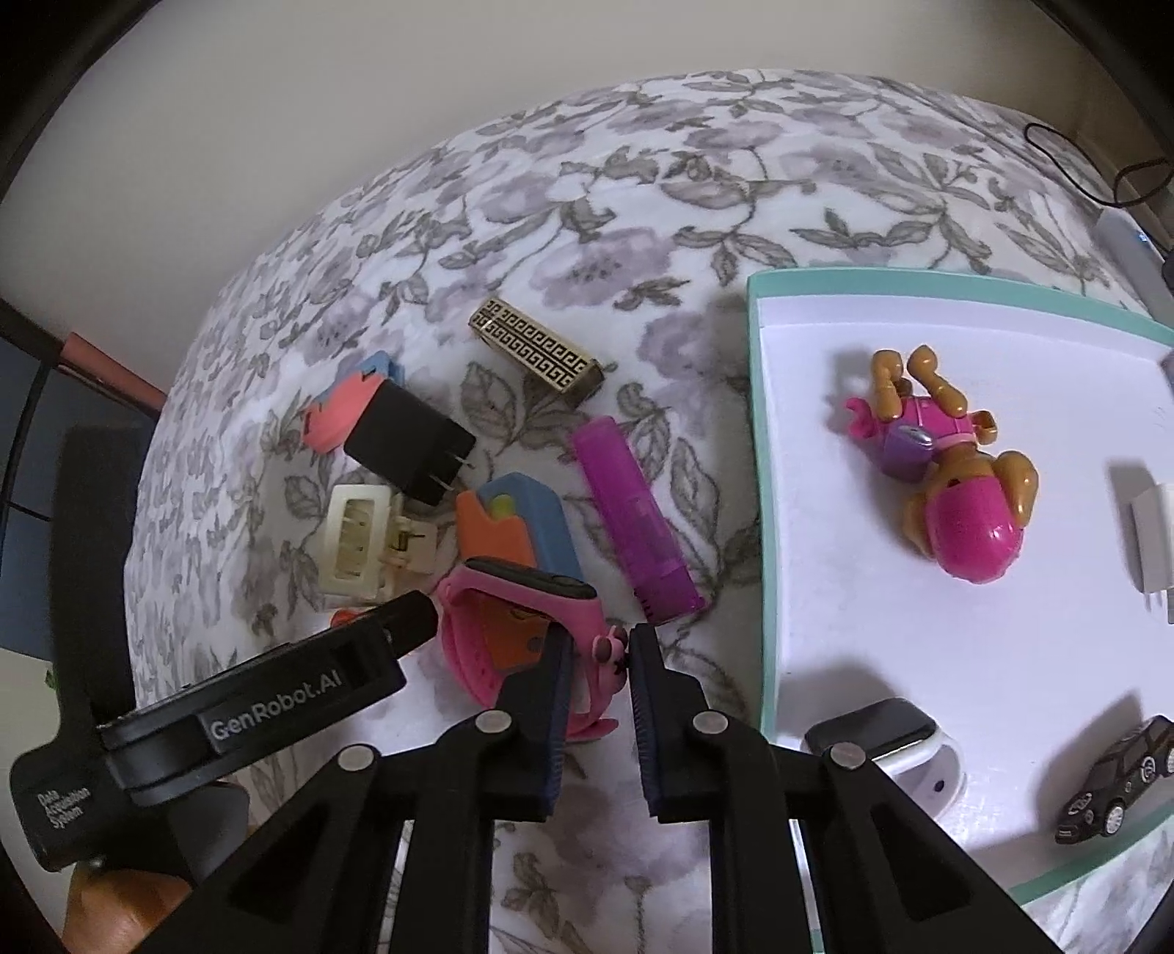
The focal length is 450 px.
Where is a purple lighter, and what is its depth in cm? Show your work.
Pixel: (650, 555)
Edges: (608, 533), (659, 508)
Apparent span = sqrt((659 - 608)^2 + (533 - 508)^2) = 57 px
True span ≈ 2.0 cm
Depth = focal length * true span / apparent span = 450 * 2.0 / 57 = 15.8 cm
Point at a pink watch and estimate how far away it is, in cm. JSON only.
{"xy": [572, 604], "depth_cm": 11.6}
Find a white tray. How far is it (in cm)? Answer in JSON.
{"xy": [907, 630], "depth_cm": 12.2}
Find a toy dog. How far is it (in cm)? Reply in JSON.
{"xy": [968, 518], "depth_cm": 9.4}
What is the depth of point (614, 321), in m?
0.20
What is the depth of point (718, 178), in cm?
20.2
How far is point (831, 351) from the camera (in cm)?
15.4
